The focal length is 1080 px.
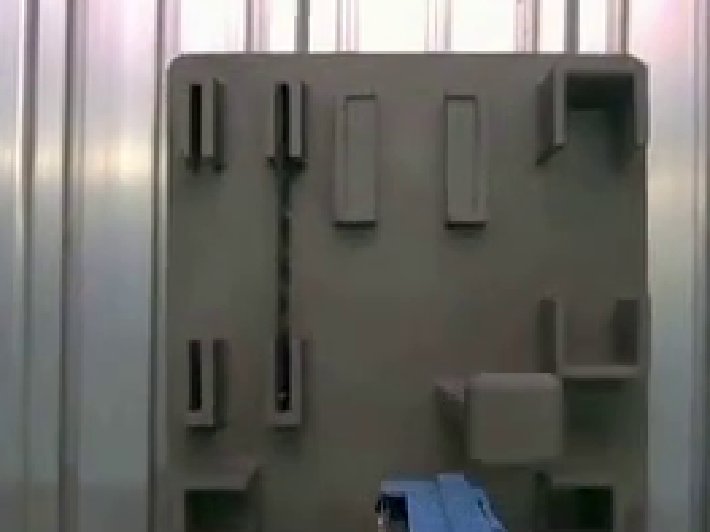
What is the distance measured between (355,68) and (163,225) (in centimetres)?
10.8

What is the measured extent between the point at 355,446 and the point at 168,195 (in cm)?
13.5

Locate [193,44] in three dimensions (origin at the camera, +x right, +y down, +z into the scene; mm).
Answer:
(-71, -97, 482)

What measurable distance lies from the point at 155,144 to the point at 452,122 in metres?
0.131

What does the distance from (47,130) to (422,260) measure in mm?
175

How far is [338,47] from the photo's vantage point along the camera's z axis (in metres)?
0.481

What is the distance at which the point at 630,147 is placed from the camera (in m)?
0.463

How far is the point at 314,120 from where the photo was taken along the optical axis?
468mm

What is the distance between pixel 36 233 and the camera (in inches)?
18.78

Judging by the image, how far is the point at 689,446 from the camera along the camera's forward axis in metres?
0.465

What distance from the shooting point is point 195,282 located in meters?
0.468

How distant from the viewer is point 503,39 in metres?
0.480

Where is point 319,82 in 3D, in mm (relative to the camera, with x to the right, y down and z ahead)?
(-15, -79, 470)

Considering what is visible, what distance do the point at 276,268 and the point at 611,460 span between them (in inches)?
6.59

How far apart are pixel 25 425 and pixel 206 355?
9.6 cm

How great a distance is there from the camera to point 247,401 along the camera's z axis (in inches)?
18.17

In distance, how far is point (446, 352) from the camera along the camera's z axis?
462 millimetres

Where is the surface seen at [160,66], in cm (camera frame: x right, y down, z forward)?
(-8.6, -8.8, 48.5)
